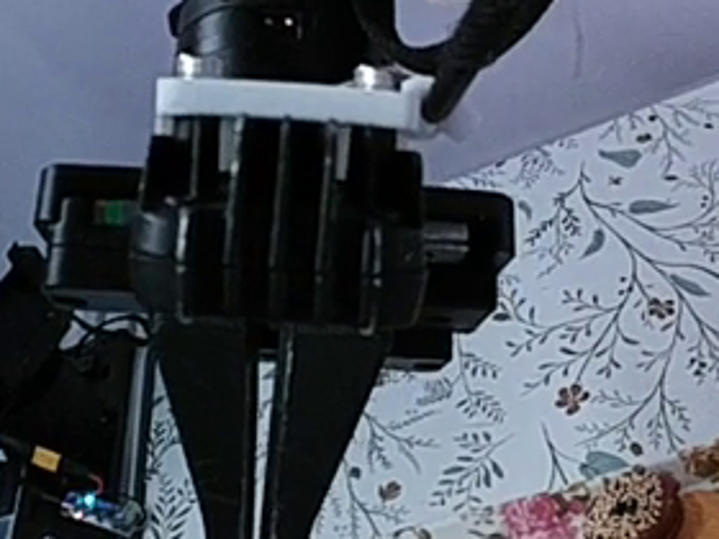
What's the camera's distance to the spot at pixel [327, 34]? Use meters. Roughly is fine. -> 0.20 meters.
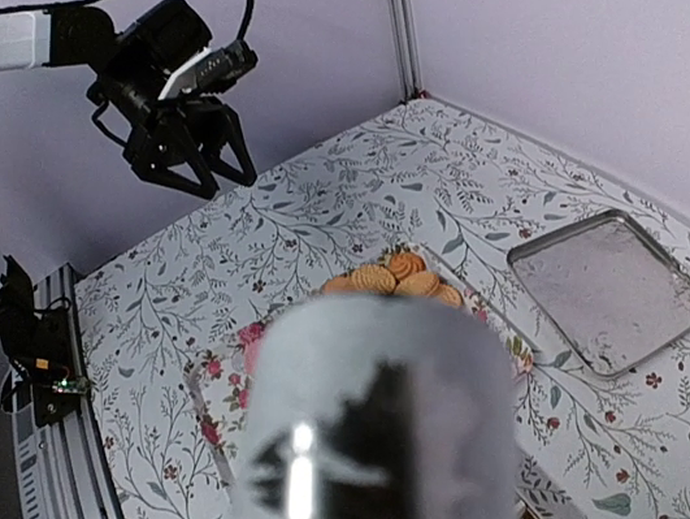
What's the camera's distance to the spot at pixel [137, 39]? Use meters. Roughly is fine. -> 0.38 meters.
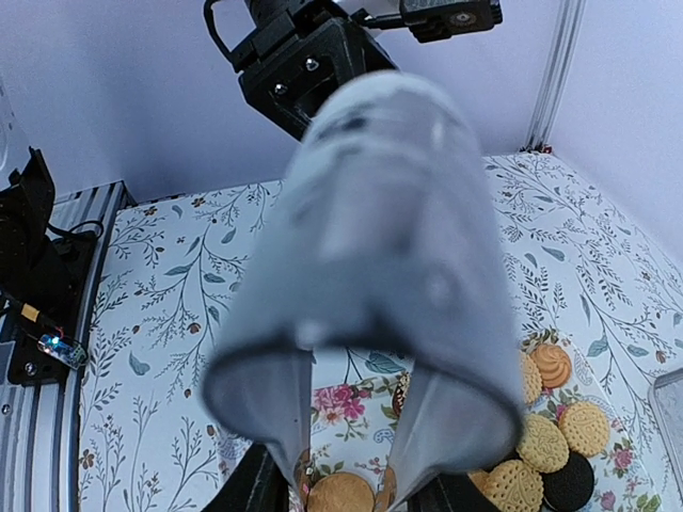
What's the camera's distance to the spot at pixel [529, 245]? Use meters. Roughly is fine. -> 0.38 meters.
